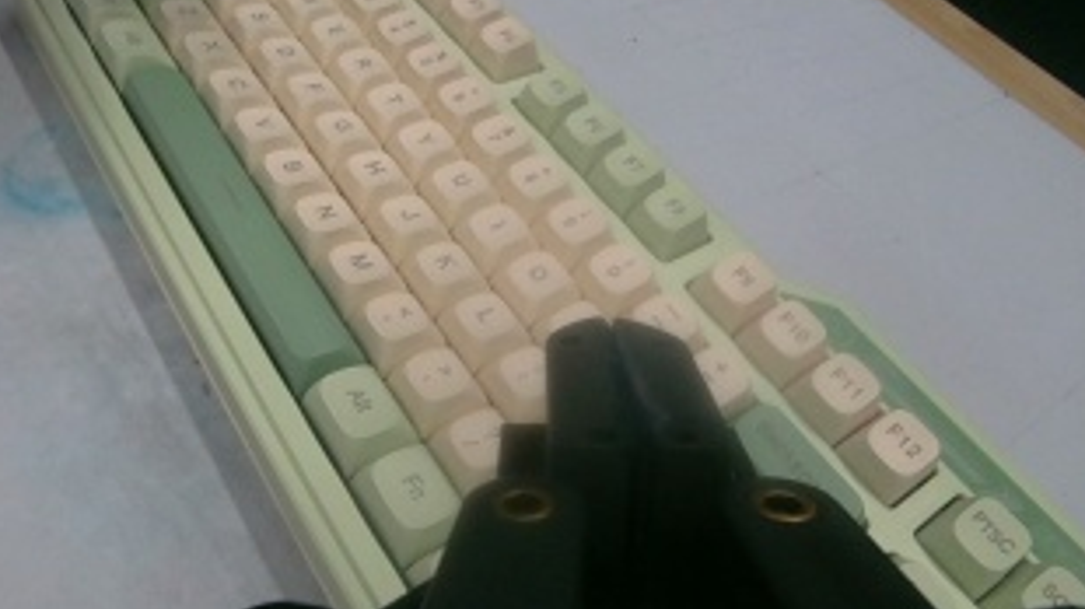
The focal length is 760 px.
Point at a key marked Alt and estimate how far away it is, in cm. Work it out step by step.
Position in the image: (351, 407)
Edges: (324, 436), (391, 397)
Size in the image = √((391 - 324)² + (436 - 397)²) = 78 px
Physical size ≈ 1.6 cm
Distance = focal length × physical size / size in the image = 760 × 1.6 / 78 = 15.6 cm
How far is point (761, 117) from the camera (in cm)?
31.8
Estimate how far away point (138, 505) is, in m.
0.171
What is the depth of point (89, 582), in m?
0.160
